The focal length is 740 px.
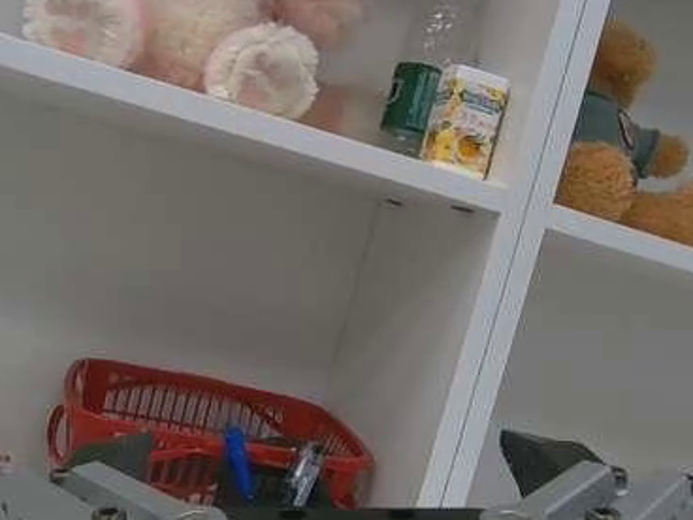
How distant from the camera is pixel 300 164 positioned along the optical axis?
55.2 cm

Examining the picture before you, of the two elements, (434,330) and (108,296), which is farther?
(108,296)

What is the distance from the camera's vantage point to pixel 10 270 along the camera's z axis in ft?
2.117

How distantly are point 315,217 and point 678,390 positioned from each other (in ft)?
1.614

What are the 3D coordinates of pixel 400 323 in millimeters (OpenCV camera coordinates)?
(45, 54, 634)

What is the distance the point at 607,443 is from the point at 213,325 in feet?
1.580

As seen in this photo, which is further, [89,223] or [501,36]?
[89,223]

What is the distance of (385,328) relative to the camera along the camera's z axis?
66.0 cm

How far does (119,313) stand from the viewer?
68.0 cm

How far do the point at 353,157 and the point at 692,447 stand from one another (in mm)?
659

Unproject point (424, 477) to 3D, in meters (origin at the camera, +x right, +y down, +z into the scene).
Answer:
(0.055, 0.156, 0.529)

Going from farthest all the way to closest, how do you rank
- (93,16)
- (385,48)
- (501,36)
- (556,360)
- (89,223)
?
(556,360), (385,48), (89,223), (501,36), (93,16)

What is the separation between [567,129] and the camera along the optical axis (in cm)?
53.3

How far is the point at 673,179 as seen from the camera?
858 mm

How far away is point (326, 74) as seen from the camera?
2.313 ft

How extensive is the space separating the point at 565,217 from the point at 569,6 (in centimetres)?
14.6

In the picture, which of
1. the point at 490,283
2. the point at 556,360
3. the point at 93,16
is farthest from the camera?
the point at 556,360

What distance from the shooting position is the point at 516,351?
0.816 metres

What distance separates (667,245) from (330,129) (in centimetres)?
28.8

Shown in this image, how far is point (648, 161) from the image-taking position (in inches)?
28.59

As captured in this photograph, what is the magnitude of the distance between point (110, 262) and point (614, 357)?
1.854 ft

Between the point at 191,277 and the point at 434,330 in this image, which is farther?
the point at 191,277

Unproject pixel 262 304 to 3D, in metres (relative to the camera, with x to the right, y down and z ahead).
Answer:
(-0.083, 0.044, 0.723)
